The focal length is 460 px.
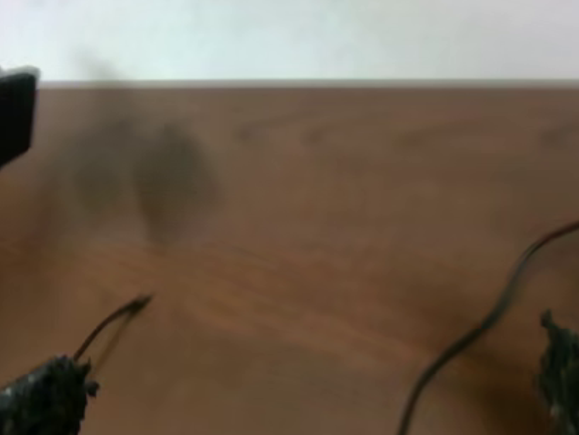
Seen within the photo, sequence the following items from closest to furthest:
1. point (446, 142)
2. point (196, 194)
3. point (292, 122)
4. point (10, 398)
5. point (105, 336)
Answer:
point (10, 398), point (105, 336), point (446, 142), point (196, 194), point (292, 122)

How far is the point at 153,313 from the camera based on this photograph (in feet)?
1.331

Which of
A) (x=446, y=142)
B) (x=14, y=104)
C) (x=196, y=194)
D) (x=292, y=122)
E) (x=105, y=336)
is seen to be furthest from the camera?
(x=292, y=122)

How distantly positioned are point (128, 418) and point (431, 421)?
0.721ft

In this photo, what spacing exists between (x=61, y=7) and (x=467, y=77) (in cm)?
54.8

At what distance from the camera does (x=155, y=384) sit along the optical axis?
0.358 metres

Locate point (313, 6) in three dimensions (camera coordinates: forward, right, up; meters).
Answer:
(0.511, 0.027, 0.235)

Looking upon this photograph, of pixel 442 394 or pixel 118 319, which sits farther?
pixel 118 319

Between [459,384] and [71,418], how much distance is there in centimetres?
27.6

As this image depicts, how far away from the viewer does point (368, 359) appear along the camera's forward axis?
332 millimetres

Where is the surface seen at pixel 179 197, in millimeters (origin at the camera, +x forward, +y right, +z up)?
(501, -119, 22)

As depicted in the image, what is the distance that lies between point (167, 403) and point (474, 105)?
0.416 m

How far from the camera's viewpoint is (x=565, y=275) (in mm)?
339

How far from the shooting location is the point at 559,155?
416 millimetres

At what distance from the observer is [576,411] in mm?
79

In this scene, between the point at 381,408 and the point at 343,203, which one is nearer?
the point at 381,408

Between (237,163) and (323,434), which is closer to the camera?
(323,434)

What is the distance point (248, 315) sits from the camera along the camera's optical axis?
381 millimetres

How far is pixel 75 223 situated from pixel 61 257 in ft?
0.157

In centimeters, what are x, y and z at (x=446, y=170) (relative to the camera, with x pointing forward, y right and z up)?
(43.7, 15.1, 4.5)

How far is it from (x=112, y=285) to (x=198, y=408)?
0.163 m

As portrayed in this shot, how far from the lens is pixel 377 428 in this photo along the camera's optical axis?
0.300 metres

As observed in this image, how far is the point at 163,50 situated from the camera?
63.4cm
